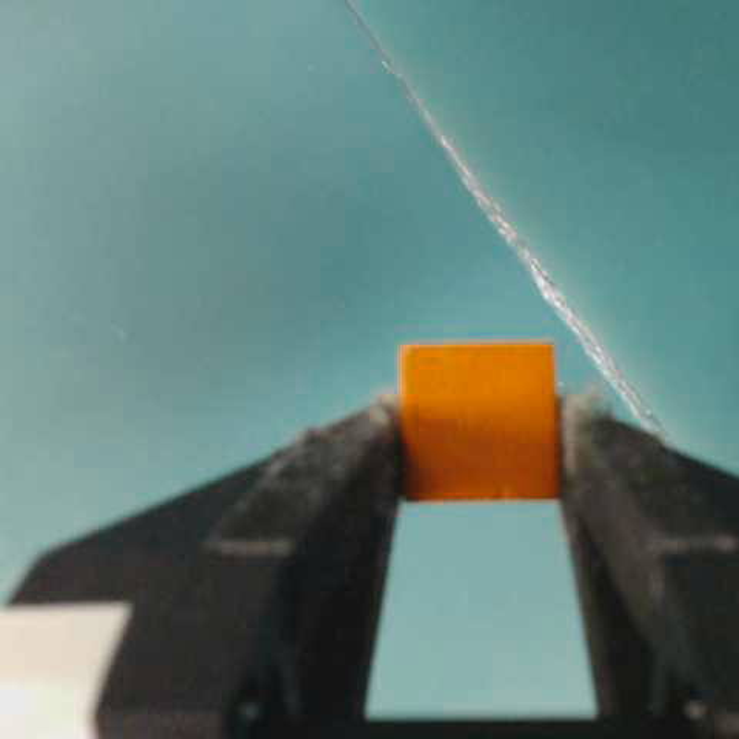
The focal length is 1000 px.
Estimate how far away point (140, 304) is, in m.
0.32
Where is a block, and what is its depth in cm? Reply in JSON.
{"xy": [478, 401], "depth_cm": 15.3}
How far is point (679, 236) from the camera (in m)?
0.31
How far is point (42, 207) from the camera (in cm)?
32.6
